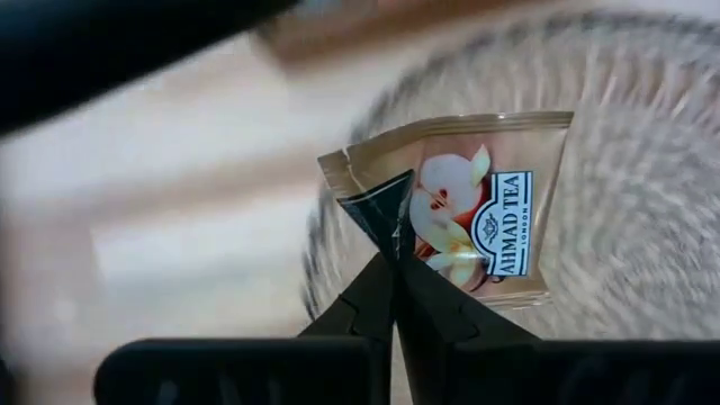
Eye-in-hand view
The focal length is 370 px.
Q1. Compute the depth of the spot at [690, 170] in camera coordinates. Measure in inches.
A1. 9.0 inches.

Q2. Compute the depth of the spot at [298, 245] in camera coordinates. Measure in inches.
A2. 10.6 inches.

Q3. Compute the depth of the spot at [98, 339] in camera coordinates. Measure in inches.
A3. 11.6 inches.

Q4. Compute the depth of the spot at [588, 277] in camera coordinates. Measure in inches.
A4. 9.3 inches.

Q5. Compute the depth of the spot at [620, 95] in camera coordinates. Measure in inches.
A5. 9.3 inches.

